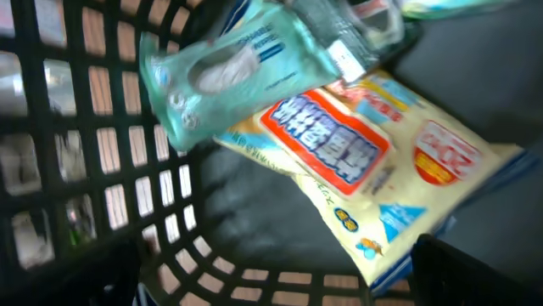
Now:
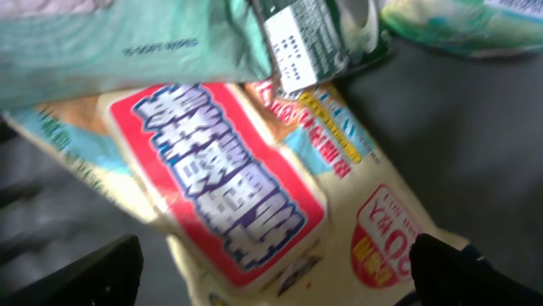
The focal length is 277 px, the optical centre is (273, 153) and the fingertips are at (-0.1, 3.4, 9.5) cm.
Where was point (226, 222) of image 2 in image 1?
[333, 159]
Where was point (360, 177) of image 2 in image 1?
[410, 119]
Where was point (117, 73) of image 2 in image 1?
[264, 100]
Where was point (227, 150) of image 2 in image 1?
[325, 124]
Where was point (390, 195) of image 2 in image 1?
[437, 126]
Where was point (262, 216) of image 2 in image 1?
[352, 152]
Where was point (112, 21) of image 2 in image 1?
[259, 77]
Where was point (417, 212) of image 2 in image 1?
[465, 134]
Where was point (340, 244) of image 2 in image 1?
[406, 160]
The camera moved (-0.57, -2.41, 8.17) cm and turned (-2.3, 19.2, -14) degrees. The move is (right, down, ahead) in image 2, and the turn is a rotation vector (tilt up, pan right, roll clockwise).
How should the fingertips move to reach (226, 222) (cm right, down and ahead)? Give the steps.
Same point in image 1: (333, 159)
Lens distortion: small
With the camera's turn undone = (333, 159) rotated by (2.3, -19.2, 14) degrees = (238, 151)
Disparity in y = 151 − 222 = -71 px
Pixels from centre = 151 − 153 = -2 px
Depth = (focal length × move down − pixels from centre × move ahead) ÷ disparity = (277 × (-2.41) − (-2) × 8.17) ÷ (-71) = (-667.57 − (-16.34)) ÷ (-71) = -651.23 ÷ (-71) = 9.2 cm
Right of the camera = (x − centre x) × depth ÷ focal length = (226 − 273) × 9.2 ÷ 277 = -1.6 cm
Down from the camera = (y − centre y) × depth ÷ focal length = (222 − 153) × 9.2 ÷ 277 = 2.3 cm
Offset = (right, down, depth) − fingertips = (-1.6, 2.3, 9.2) − (-0.1, 3.4, 9.5) = (-1.5, -1.1, -0.3) cm
Would the fingertips close on that exact spot? maybe
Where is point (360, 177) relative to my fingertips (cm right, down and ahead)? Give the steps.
Same point in image 1: (410, 119)
Lens distortion: small
With the camera's turn undone = (410, 119) rotated by (2.3, -19.2, 14) degrees = (314, 132)
Disparity in x = 314 − 360 = -46 px
Pixels from centre = 314 − 273 = 41 px
Depth = (focal length × move right − pixels from centre × move ahead) ÷ disparity = (277 × (-0.57) − 41 × 8.17) ÷ (-46) = (-157.89 − 334.97) ÷ (-46) = -492.86 ÷ (-46) = 10.7 cm
Right of the camera = (x − centre x) × depth ÷ focal length = (360 − 273) × 10.7 ÷ 277 = 3.4 cm
Down from the camera = (y − centre y) × depth ÷ focal length = (177 − 153) × 10.7 ÷ 277 = 0.9 cm
Offset = (right, down, depth) − fingertips = (3.4, 0.9, 10.7) − (-0.1, 3.4, 9.5) = (3.5, -2.5, 1.2) cm
Would the fingertips close on that exact spot? no
